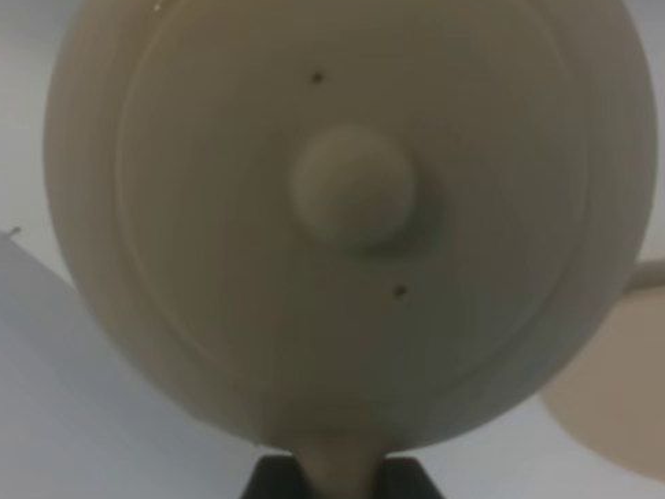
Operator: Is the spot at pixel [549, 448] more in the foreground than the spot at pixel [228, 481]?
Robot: yes
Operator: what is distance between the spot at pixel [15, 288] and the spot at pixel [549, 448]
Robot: 22.0 cm
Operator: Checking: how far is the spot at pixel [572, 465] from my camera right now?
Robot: 33.2 cm
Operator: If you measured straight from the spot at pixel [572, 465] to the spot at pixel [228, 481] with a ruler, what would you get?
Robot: 15.0 cm
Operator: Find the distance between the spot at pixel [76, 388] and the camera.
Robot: 34.9 cm
